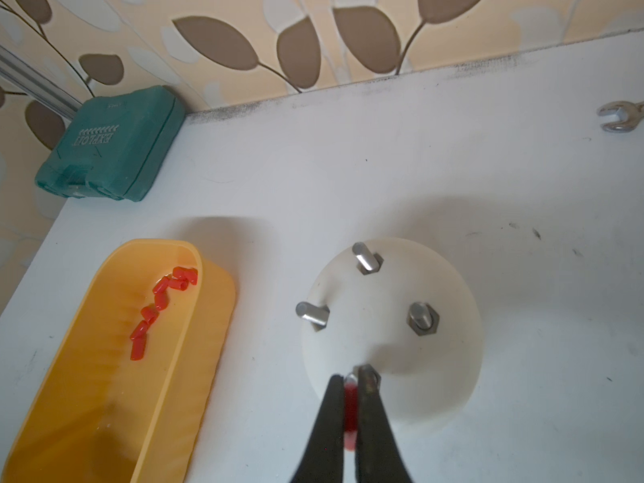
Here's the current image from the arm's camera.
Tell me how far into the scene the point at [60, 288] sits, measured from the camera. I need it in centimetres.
Its depth is about 48.2 centimetres.
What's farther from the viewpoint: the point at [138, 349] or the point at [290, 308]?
the point at [138, 349]
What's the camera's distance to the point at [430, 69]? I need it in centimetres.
Roughly 34.1 centimetres from the viewpoint.
